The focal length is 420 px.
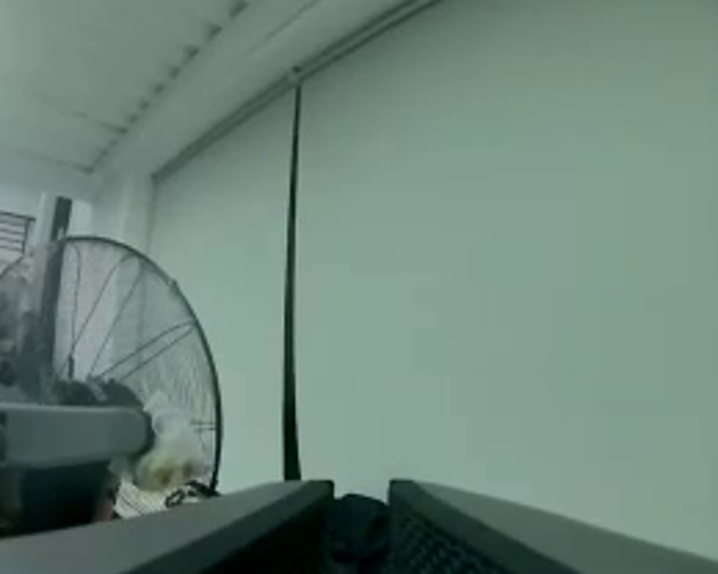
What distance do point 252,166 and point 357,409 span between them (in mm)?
1347

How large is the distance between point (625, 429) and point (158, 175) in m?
3.29

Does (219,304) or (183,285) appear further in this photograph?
(183,285)

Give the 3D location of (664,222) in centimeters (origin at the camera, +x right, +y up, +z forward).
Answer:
(73.5, 15.2, 86.3)

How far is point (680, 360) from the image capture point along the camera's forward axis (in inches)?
31.86

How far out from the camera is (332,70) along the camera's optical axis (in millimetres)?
1742

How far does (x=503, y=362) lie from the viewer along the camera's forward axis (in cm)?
109.9

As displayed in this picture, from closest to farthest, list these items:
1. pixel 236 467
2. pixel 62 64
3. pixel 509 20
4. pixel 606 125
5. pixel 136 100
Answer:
pixel 606 125 < pixel 509 20 < pixel 236 467 < pixel 62 64 < pixel 136 100

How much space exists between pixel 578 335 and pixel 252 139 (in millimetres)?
1843

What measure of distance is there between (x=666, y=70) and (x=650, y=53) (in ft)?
0.23

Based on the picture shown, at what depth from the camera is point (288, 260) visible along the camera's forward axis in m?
1.75

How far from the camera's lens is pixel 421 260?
132.0cm

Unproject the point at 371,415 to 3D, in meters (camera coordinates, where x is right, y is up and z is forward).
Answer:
(0.042, -0.435, 1.376)

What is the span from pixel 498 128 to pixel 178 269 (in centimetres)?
208.9

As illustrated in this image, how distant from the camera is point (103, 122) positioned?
2764mm

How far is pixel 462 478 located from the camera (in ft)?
3.71

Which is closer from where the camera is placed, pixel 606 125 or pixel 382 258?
pixel 606 125

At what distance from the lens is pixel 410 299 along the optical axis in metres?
1.33

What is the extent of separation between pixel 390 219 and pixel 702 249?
939 millimetres

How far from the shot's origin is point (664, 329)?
33.15 inches

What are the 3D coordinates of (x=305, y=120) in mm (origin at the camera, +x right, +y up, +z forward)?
(-249, 769, 1823)

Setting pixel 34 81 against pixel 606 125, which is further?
pixel 34 81

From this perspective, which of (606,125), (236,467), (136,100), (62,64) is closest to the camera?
(606,125)
